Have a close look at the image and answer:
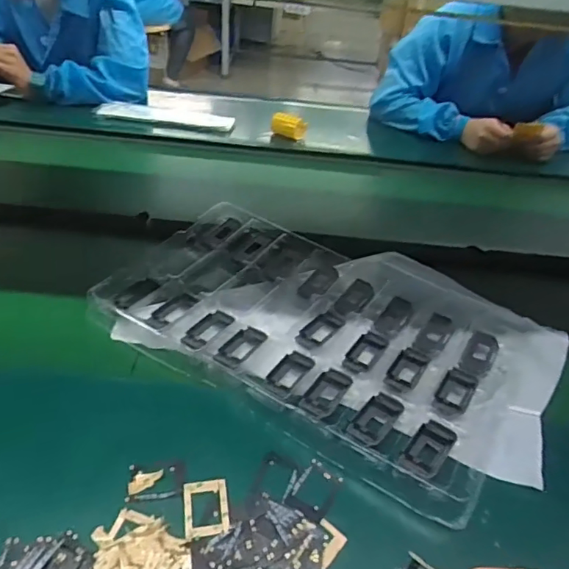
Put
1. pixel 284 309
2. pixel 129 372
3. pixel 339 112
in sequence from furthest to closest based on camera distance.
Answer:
pixel 339 112 → pixel 284 309 → pixel 129 372

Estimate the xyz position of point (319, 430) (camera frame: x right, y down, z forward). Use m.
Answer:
(0.036, 0.152, 0.542)

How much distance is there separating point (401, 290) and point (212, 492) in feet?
1.253

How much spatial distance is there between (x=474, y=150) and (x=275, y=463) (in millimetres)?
998

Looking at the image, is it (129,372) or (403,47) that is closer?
(129,372)

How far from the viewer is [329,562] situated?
18.09 inches

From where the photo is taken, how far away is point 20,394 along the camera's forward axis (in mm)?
610

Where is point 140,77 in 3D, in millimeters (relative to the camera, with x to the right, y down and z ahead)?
(-351, -503, 1263)

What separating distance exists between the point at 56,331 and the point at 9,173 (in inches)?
20.35

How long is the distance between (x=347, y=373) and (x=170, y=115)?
3.165ft

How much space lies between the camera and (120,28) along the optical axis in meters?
1.238

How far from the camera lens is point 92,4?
1.237 m

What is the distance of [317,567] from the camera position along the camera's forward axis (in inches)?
17.95

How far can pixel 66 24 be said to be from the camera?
128.1cm

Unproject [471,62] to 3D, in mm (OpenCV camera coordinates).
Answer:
(450, -535, 1249)

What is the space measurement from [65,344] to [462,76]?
109.2 cm

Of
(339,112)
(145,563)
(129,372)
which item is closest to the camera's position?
(145,563)

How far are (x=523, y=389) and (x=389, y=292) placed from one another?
0.213 m

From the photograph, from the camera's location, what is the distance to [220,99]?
4.582ft

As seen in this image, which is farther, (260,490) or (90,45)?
(90,45)

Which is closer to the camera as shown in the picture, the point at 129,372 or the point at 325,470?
the point at 325,470

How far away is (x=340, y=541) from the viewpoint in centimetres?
47.3

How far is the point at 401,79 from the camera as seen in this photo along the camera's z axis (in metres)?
1.303
